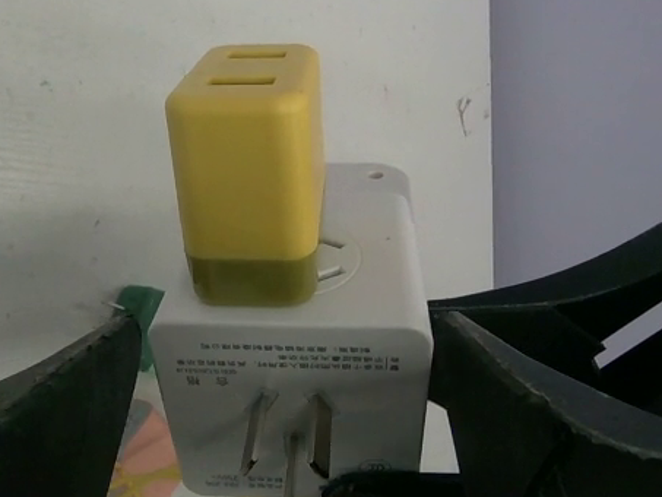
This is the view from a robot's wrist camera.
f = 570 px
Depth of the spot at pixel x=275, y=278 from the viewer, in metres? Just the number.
0.113

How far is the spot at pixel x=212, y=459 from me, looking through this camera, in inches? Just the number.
5.4

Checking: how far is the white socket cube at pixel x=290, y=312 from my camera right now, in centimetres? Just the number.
11.7

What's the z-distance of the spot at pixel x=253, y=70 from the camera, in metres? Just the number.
0.108

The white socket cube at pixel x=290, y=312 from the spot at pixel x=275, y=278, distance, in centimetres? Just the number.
0.8

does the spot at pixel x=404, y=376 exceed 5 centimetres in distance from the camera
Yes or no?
yes

